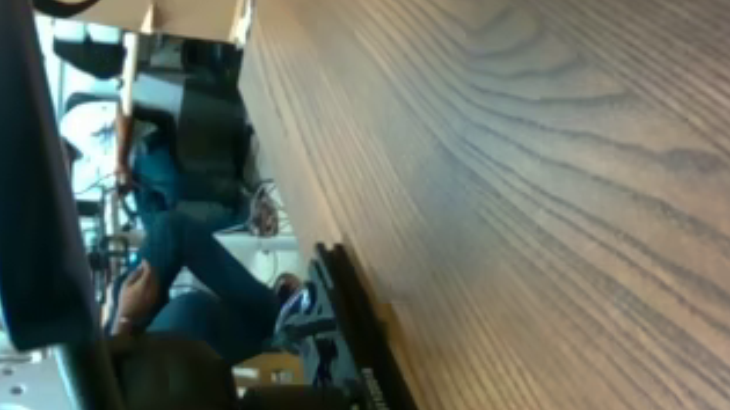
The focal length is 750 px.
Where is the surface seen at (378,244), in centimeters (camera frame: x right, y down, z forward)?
(0.6, 2.4, 45.6)

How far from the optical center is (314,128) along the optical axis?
1.896ft

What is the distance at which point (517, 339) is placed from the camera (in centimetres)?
32.6

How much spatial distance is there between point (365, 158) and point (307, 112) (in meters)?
0.125

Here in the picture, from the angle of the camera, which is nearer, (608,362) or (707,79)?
(707,79)

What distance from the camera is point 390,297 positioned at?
1.426 feet

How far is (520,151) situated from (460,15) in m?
0.091

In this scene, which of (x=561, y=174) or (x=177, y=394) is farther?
(x=177, y=394)

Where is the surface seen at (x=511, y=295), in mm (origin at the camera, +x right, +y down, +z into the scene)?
(60, 39, 332)

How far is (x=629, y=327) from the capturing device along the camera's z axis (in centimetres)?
27.1

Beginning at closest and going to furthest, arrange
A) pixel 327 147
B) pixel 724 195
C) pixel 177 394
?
pixel 724 195, pixel 177 394, pixel 327 147

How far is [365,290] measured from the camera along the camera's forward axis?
0.469m

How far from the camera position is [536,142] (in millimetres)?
326

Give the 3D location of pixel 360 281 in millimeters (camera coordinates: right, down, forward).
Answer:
(-5, 48, 473)

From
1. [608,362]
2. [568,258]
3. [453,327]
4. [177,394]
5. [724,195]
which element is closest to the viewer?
[724,195]

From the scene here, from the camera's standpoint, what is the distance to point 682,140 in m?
0.257

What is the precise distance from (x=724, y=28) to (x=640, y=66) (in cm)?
3.3

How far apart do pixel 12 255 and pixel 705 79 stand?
23.8cm

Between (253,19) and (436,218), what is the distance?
17.85 inches

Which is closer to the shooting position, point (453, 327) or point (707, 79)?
point (707, 79)

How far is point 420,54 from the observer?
42.5cm

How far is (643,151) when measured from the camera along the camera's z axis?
0.271 metres

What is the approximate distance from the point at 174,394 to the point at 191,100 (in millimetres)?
3070
